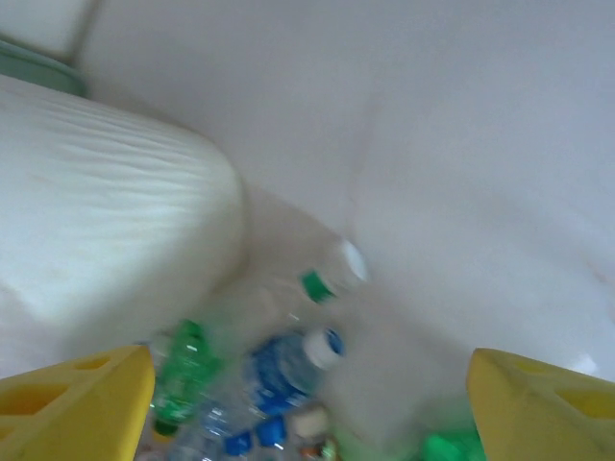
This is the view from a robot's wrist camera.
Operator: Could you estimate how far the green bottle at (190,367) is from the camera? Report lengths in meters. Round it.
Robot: About 0.39 meters
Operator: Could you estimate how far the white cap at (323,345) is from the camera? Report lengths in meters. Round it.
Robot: About 0.32 meters
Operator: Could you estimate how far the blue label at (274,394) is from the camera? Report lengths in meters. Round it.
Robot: About 0.33 meters
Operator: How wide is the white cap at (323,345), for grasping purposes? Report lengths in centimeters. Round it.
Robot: About 3 centimeters
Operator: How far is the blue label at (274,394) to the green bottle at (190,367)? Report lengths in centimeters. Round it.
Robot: About 11 centimeters
